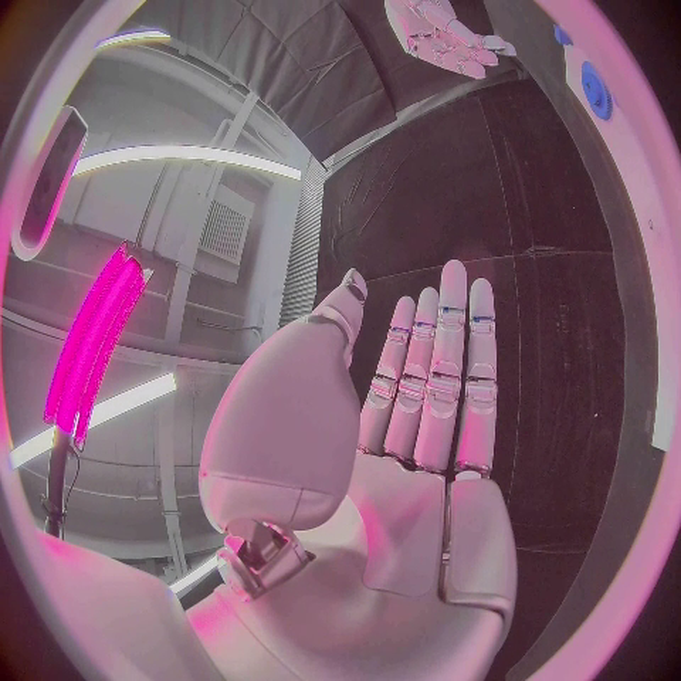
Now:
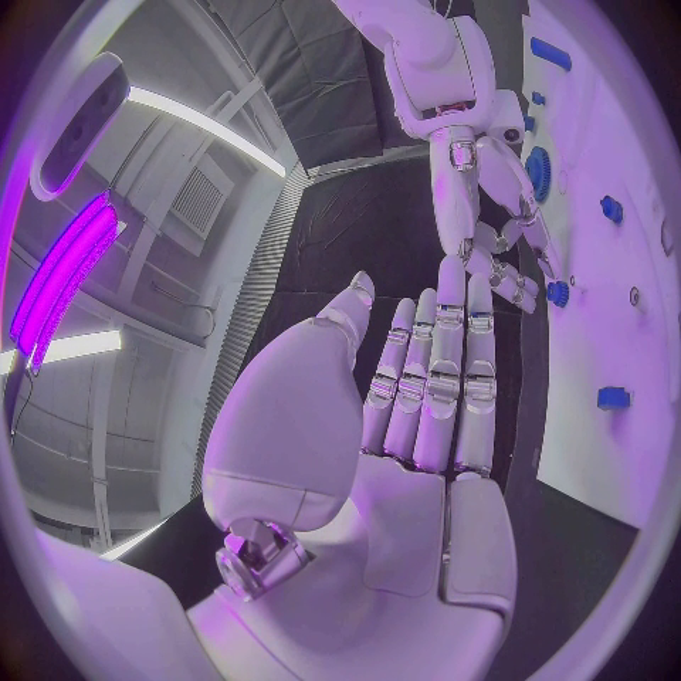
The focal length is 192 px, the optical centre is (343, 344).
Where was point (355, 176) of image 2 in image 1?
[374, 150]
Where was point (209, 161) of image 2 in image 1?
[225, 190]
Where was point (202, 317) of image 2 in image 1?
[250, 337]
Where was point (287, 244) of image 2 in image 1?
[319, 243]
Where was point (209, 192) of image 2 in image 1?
[232, 219]
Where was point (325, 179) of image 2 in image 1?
[343, 165]
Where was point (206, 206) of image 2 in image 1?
[232, 233]
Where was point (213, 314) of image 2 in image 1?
[260, 332]
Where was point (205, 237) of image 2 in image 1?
[238, 263]
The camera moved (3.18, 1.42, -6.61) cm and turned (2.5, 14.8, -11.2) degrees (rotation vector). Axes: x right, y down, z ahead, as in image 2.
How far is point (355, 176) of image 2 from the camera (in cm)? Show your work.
In image 1: (374, 150)
Lens distortion: too large to triangulate
Depth ≈ 108.0 cm
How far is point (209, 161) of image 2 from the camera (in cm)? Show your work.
In image 1: (225, 190)
Lens distortion: too large to triangulate
Depth ≈ 146.7 cm
